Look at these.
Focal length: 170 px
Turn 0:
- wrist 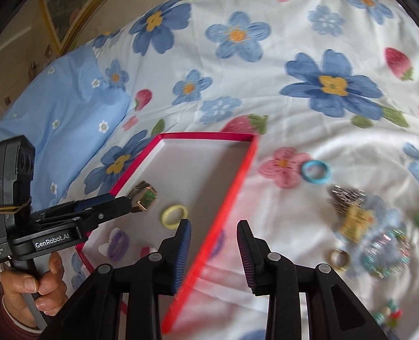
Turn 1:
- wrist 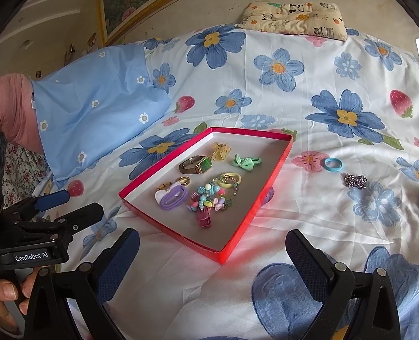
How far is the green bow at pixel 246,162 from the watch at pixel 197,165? Roughly 8.4 cm in a straight line.
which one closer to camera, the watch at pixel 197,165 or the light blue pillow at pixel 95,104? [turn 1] The watch, it seems.
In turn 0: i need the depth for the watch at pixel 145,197 24.6 cm or so.
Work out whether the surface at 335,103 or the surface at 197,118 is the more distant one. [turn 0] It would be the surface at 197,118.
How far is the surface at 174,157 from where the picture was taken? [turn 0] Somewhere near 30.9 cm.
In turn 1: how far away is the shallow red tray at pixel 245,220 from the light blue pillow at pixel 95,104 Around 84.4 cm.
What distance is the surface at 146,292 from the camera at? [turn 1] The camera is 13.5 cm from the surface at 146,292.
